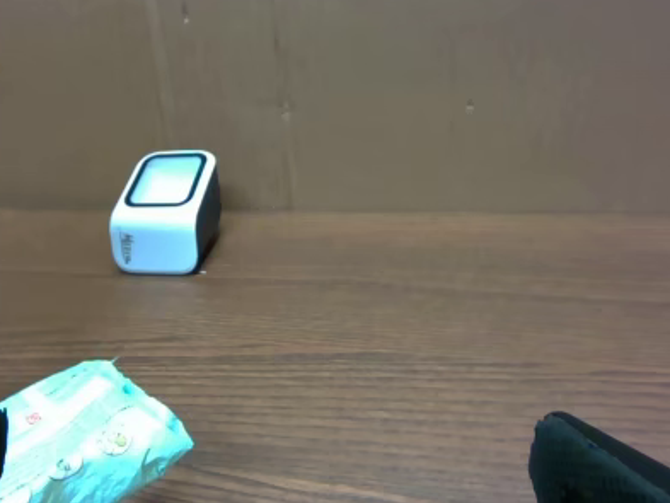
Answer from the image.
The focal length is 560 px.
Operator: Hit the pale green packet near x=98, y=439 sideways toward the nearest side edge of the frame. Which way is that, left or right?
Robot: Left
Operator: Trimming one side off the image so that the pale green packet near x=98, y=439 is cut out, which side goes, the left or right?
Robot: Left
